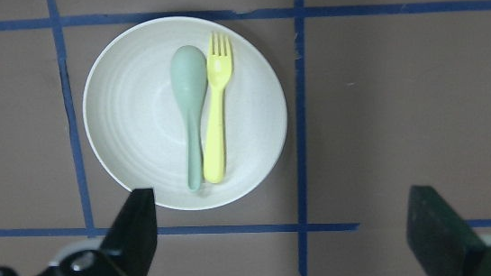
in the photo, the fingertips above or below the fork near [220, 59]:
Below.
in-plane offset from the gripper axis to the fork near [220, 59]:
Left by 4.7 cm and up by 2.0 cm.
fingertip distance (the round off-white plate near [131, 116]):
31.1 cm.
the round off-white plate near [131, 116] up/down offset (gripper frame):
Down by 4.1 cm.
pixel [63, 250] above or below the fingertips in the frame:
Below.
